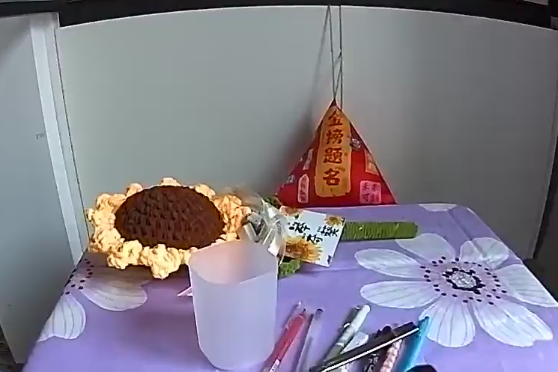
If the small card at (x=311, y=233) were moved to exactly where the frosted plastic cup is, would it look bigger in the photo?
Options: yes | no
yes

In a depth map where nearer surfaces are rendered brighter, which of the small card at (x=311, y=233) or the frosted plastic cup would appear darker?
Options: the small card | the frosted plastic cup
the small card

